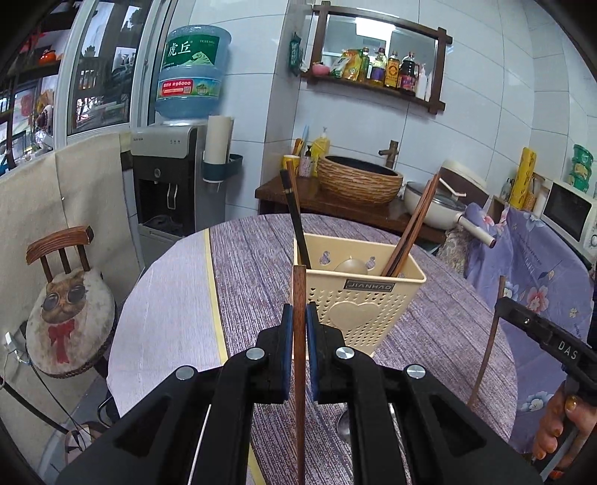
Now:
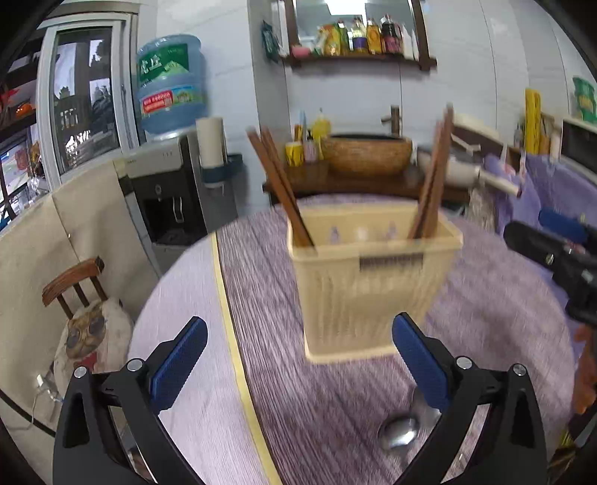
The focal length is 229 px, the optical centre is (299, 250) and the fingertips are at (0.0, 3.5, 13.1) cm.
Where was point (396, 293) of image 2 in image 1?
[367, 310]
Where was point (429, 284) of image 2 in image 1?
[393, 309]
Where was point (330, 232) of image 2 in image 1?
[322, 253]
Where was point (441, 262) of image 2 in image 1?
[407, 292]
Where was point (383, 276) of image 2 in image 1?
[360, 296]
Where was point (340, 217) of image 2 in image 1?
[332, 241]
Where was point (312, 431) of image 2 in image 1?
[284, 415]
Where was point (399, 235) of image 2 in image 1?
[376, 265]
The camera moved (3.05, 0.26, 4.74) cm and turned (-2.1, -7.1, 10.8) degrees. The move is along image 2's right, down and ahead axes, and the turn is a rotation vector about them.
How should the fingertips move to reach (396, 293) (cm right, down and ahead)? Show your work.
Match in image 1: (367, 310)
Lens distortion: too large to triangulate
Depth by eye ~ 17.5 cm
Right of the camera ~ 8.0 cm
Down from the camera ~ 3.5 cm
From the fingertips = (right, down, depth) - fingertips = (8.0, 3.5, 17.5) - (0.0, 3.5, 13.1) = (8.0, 0.0, 4.4) cm
Would closing now pinch that exact spot? no
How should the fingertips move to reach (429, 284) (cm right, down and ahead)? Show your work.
Match in image 1: (393, 309)
Lens distortion: too large to triangulate
Depth by eye ~ 17.3 cm
Right of the camera ~ 11.2 cm
Down from the camera ~ 2.9 cm
From the fingertips = (right, down, depth) - fingertips = (11.2, 2.9, 17.3) - (0.0, 3.5, 13.1) = (11.2, -0.6, 4.2) cm
Would closing now pinch that exact spot? no
